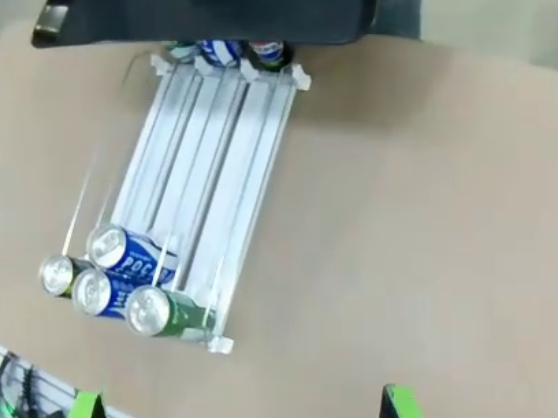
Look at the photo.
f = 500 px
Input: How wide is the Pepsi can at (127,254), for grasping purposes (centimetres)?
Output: 5.1 cm
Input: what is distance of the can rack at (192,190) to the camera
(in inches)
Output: 26.1 in
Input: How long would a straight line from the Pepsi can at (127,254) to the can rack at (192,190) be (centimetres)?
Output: 16.8 cm
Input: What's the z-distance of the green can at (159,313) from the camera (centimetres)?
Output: 49.4 cm
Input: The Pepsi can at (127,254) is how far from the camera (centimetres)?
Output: 52.8 cm
